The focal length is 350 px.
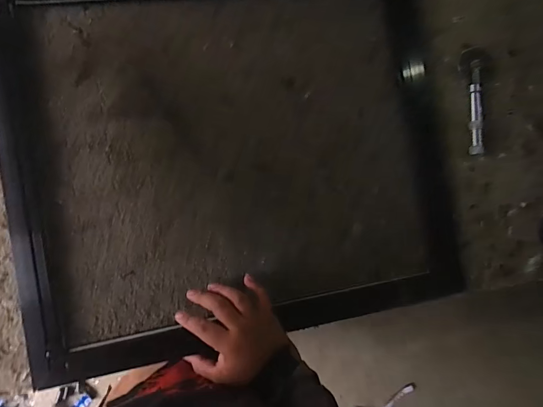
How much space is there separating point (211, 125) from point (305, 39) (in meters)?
0.19

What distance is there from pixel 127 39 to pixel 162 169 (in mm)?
184

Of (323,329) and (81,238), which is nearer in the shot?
(81,238)

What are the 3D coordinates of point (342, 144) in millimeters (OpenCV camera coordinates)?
(105, -87, 524)

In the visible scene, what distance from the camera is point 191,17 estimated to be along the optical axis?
493mm

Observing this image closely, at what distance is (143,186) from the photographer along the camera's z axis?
1.591ft

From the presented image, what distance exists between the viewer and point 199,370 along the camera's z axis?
46.5 centimetres

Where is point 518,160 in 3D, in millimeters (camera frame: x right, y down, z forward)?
(371, -64, 533)

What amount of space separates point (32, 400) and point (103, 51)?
4.240 feet

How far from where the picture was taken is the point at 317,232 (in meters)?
0.52

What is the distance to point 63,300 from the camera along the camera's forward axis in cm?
45.5

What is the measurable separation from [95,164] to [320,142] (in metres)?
0.31

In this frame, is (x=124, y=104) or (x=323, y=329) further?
(x=323, y=329)

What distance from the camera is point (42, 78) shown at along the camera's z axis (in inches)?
18.18

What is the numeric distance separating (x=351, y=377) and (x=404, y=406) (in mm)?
257

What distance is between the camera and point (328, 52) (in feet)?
1.72

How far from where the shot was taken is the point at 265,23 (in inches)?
19.90

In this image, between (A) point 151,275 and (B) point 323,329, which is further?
(B) point 323,329

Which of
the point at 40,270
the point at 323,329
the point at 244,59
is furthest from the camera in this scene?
the point at 323,329

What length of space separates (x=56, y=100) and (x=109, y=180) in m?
0.12

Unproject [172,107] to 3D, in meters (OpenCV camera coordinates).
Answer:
(-0.137, -0.133, 0.490)

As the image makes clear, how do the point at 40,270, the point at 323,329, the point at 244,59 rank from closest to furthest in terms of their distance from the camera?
the point at 40,270, the point at 244,59, the point at 323,329

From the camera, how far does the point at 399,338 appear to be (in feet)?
4.23
